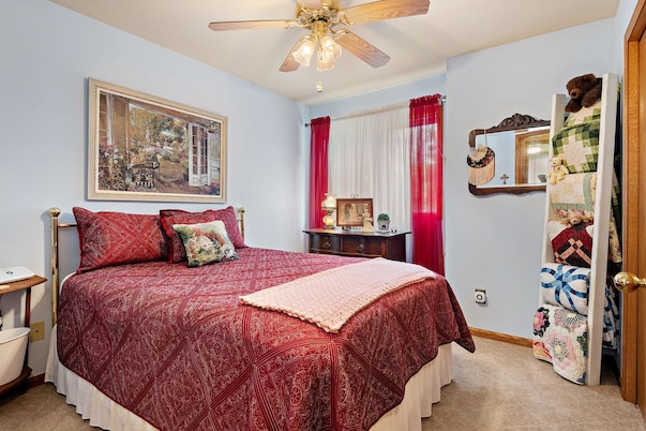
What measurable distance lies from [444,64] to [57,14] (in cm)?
312

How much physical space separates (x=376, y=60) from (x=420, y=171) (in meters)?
1.47

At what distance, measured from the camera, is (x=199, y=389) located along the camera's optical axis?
3.94ft

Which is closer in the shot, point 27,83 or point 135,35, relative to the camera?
point 27,83

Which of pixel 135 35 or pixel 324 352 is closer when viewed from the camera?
pixel 324 352

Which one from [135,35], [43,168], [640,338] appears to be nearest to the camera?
[640,338]

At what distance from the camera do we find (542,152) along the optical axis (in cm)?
260

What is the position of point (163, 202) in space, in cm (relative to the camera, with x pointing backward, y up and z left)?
(-284, 12, 139)

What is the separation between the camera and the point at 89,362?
67.4 inches

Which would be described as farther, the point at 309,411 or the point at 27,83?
the point at 27,83

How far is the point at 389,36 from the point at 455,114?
948 mm

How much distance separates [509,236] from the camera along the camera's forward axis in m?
2.74

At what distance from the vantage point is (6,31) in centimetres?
204

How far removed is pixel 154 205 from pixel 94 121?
0.75 meters

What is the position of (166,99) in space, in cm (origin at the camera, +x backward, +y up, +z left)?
(-285, 101, 136)

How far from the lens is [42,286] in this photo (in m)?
2.19

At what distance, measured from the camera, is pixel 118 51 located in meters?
2.55

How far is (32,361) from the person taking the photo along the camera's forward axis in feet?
6.97

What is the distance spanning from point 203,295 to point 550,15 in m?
2.97

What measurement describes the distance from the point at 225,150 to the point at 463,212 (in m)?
2.40

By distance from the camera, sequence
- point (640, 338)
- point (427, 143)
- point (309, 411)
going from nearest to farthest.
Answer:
point (309, 411)
point (640, 338)
point (427, 143)

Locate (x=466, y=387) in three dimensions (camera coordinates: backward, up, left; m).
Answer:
(-2.04, -1.10, -0.92)

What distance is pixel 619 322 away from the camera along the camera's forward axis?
2.16 metres
